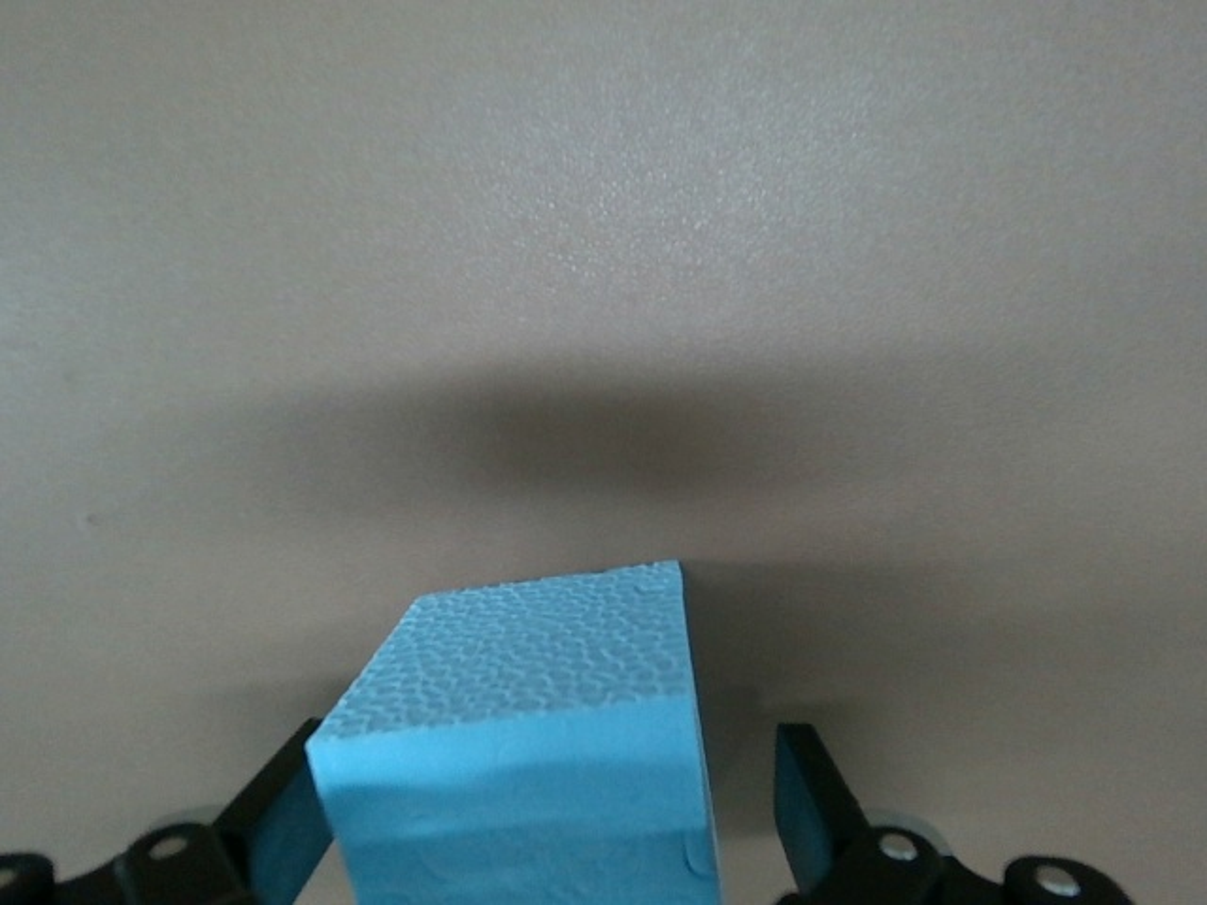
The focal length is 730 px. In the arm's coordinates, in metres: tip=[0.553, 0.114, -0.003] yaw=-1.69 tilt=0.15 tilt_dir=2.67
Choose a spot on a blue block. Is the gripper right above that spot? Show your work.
Blue block: pixel (510, 758)
Where the gripper would land: (565, 725)
Gap right in the picture ~ -0.001 m
Gap up in the picture ~ 0.028 m (as if seen from straight overhead; perspective puts the point's pixel below the landing spot)
Picture right, in the arm's axes = (cos(yaw), sin(yaw)) = (cos(-1.69), sin(-1.69)) = (-0.119, -0.993)
Picture up, in the arm's axes = (-sin(yaw), cos(yaw)) = (0.993, -0.119)
Move = gap right * picture right + gap up * picture up = -0.001 * (-0.119, -0.993) + 0.028 * (0.993, -0.119) = (0.028, -0.002) m
Target = tip + move = (0.553, 0.114) + (0.028, -0.002) = (0.581, 0.112) m
Length of the move = sqrt(0.028**2 + (-0.002)**2) = 0.028 m
Lined up (within 0.02 m)? 0.028 >= 0.02, so no
